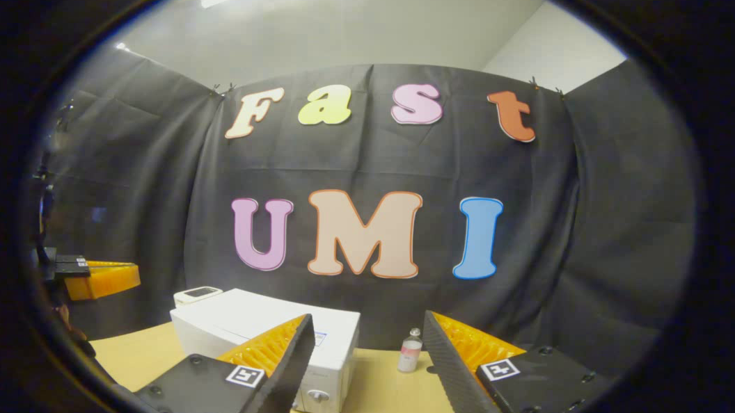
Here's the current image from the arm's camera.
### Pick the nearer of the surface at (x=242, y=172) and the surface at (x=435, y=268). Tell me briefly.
It looks like the surface at (x=435, y=268) is nearer.

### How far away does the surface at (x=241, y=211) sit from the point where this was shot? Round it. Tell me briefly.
The depth is 30 in.

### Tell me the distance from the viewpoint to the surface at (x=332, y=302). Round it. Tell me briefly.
I'd say 27 in.

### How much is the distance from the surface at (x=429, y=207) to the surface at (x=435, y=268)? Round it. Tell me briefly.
~9 in

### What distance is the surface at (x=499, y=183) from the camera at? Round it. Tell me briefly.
About 26 in.

